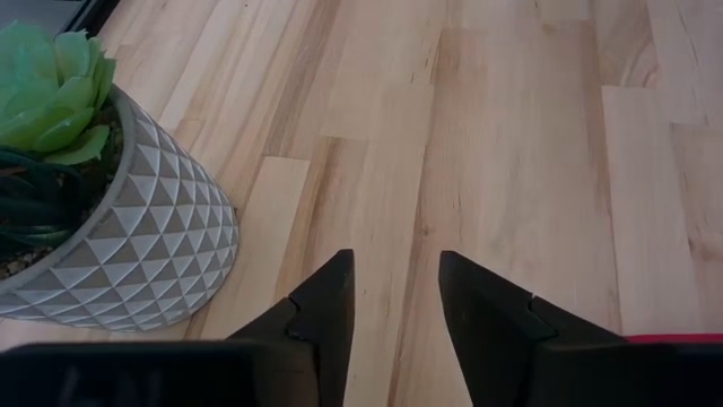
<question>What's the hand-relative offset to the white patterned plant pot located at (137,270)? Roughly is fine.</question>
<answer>5 in left, 2 in down, 3 in forward</answer>
